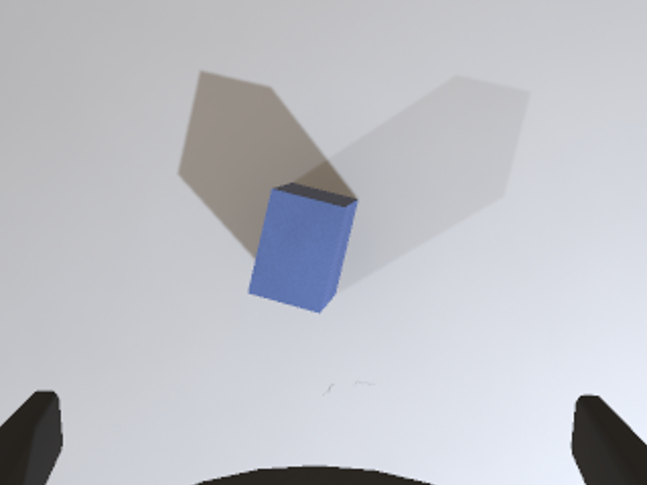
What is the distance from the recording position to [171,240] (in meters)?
0.276

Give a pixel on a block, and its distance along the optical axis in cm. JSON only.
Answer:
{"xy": [303, 246], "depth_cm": 24.0}

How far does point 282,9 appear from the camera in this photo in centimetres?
25.9

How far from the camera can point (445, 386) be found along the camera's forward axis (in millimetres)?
266

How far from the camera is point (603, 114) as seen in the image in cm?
24.7

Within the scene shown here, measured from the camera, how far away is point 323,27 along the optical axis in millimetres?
258

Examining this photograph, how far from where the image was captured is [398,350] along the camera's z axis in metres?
0.267
